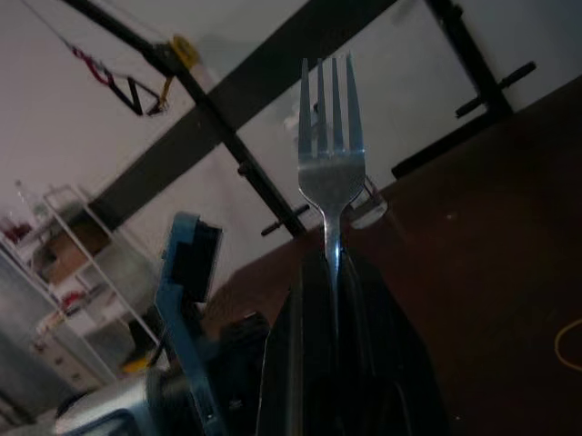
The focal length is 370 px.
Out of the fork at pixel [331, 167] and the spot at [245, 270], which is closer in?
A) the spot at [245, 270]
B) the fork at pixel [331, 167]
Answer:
B
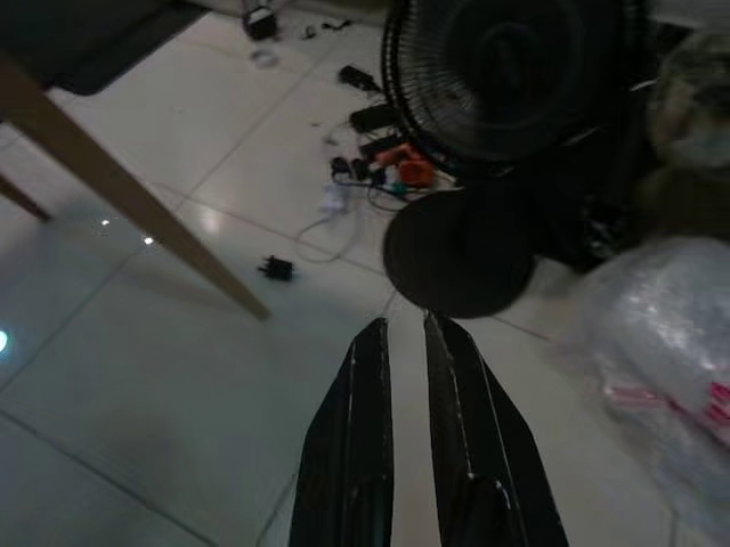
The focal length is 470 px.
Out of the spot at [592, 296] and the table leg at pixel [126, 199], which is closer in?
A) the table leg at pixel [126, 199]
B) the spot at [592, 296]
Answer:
A
